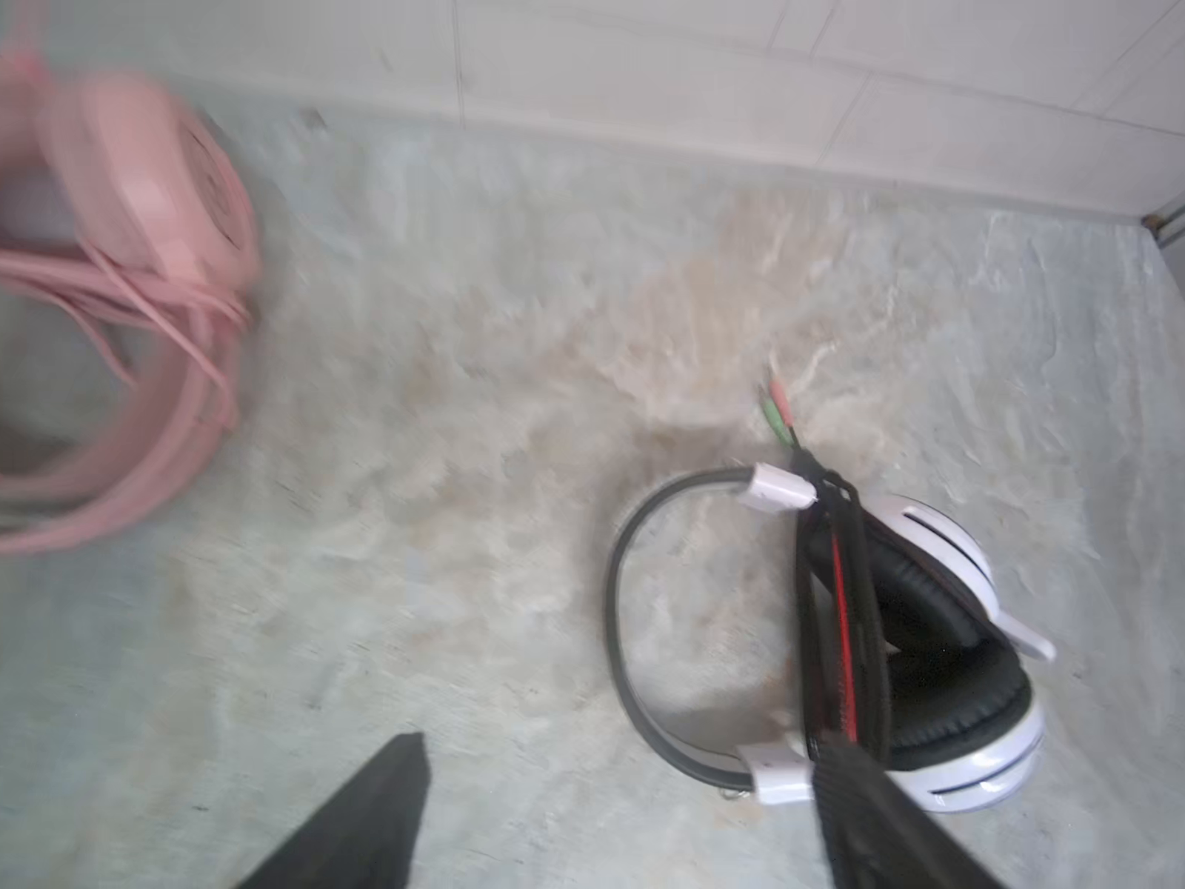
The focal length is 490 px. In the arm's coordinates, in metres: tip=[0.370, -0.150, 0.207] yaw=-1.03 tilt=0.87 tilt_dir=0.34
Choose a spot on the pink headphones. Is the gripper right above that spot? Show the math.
Pink headphones: at (155, 193)
Going straight down, the gripper lands at: (532, 714)
Offset right in the image ≈ -0.187 m
Offset up in the image ≈ 0.209 m
Image right, in the arm's axes = (cos(yaw), sin(yaw)) = (cos(-1.03), sin(-1.03)) = (0.515, -0.857)
Image up, in the arm's axes = (-sin(yaw), cos(yaw)) = (0.857, 0.515)
Move = offset right × image right + offset up × image up = -0.187 × (0.515, -0.857) + 0.209 × (0.857, 0.515) = (0.083, 0.268) m
New position = tip + move = (0.370, -0.150) + (0.083, 0.268) = (0.453, 0.118) m
Length of the move = √(0.083² + 0.268²) = 0.281 m
Lined up (within 0.02 m)? 0.281 ≥ 0.02, so no
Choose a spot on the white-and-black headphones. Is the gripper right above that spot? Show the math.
White-and-black headphones: at (955, 554)
Going straight down, the gripper lands at: (532, 714)
Offset right in the image ≈ 0.209 m
Offset up in the image ≈ 0.070 m
Image right, in the arm's axes = (cos(yaw), sin(yaw)) = (cos(-1.03), sin(-1.03)) = (0.515, -0.857)
Image up, in the arm's axes = (-sin(yaw), cos(yaw)) = (0.857, 0.515)
Move = offset right × image right + offset up × image up = 0.209 × (0.515, -0.857) + 0.070 × (0.857, 0.515) = (0.168, -0.143) m
New position = tip + move = (0.370, -0.150) + (0.168, -0.143) = (0.538, -0.293) m
Length of the move = √(0.168² + (-0.143)²) = 0.221 m
Lined up (within 0.02 m)? 0.221 ≥ 0.02, so no
